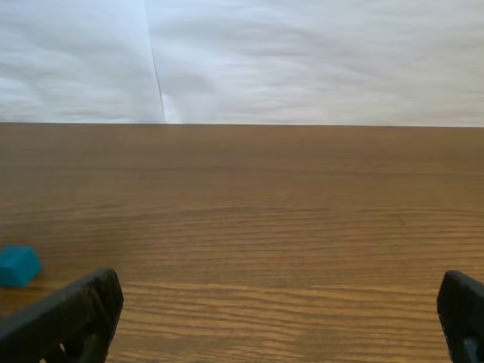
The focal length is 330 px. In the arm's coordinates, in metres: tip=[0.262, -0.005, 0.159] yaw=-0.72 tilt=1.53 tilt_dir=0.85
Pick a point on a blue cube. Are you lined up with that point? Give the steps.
Blue cube: at (13, 266)
Where the gripper would land if lowered vertically: below the picture
Error right in the picture ≈ -0.244 m
Error up in the picture ≈ 0.146 m
Picture right, in the arm's axes = (cos(yaw), sin(yaw)) = (cos(-0.72), sin(-0.72)) = (0.752, -0.659)
Picture up, in the arm's axes = (-sin(yaw), cos(yaw)) = (0.659, 0.752)
Move = error right × picture right + error up × picture up = -0.244 × (0.752, -0.659) + 0.146 × (0.659, 0.752) = (-0.087, 0.271) m
New position = tip + move = (0.262, -0.005) + (-0.087, 0.271) = (0.175, 0.266) m
Length of the move = √((-0.087)² + 0.271²) = 0.285 m
Lined up (within 0.02 m)? 0.285 ≥ 0.02, so no
